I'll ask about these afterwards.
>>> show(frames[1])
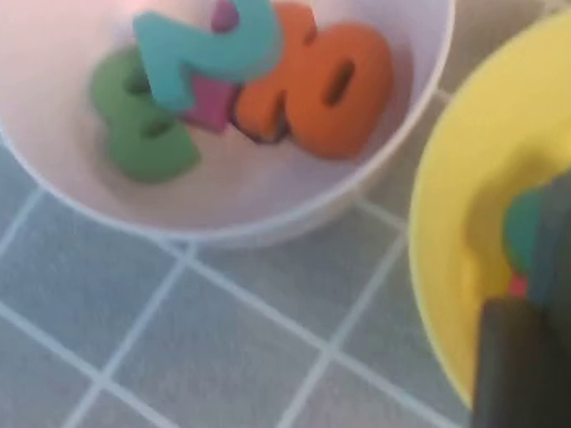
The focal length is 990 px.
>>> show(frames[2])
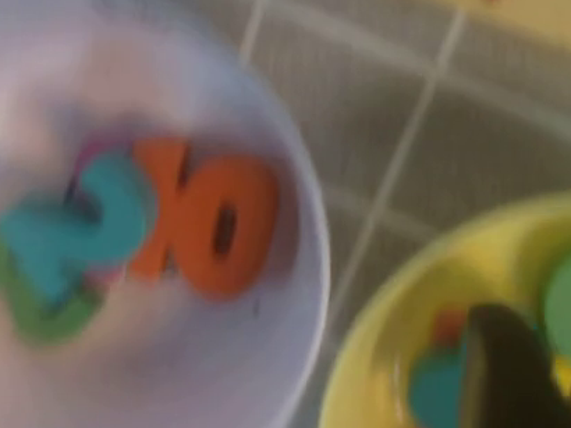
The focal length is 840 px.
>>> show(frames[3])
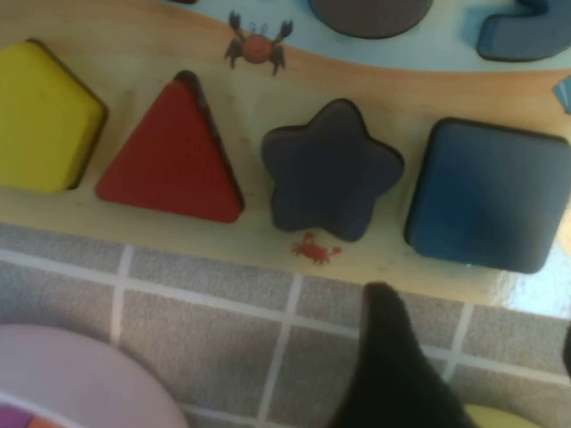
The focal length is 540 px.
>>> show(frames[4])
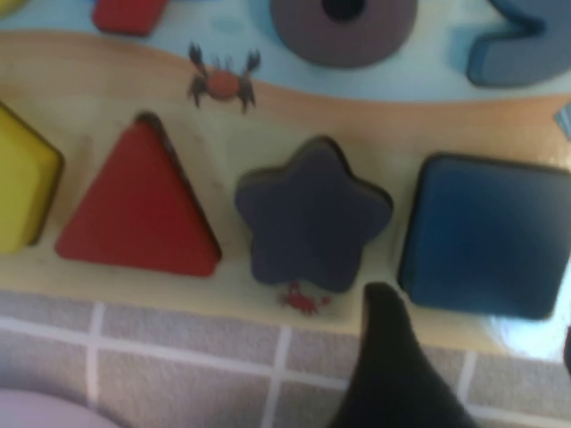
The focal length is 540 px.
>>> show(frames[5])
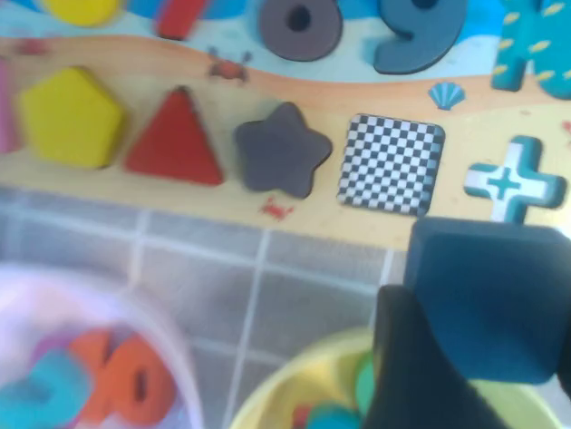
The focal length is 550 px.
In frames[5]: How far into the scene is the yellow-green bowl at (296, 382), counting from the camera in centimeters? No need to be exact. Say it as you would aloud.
Twenty-two centimetres
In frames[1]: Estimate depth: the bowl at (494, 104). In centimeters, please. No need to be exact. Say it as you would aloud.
Twenty-four centimetres
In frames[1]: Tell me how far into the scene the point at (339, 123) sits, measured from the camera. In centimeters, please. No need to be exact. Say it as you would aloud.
Twenty-seven centimetres
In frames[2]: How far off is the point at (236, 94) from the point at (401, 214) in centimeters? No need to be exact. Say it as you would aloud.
Five centimetres
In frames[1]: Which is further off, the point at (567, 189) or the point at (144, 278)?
The point at (144, 278)
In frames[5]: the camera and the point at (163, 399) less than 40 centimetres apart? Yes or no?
Yes
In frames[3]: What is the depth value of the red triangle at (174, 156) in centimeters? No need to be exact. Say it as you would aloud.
Thirteen centimetres
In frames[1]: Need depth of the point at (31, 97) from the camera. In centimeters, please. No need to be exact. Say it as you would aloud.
Twenty-six centimetres
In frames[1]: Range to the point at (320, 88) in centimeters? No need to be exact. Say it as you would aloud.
Twenty-seven centimetres
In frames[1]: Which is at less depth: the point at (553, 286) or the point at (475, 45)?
The point at (553, 286)
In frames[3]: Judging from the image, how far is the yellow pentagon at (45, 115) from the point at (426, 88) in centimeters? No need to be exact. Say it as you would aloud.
Nine centimetres
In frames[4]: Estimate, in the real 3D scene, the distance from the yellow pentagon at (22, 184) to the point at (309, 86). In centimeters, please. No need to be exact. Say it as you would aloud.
Seven centimetres
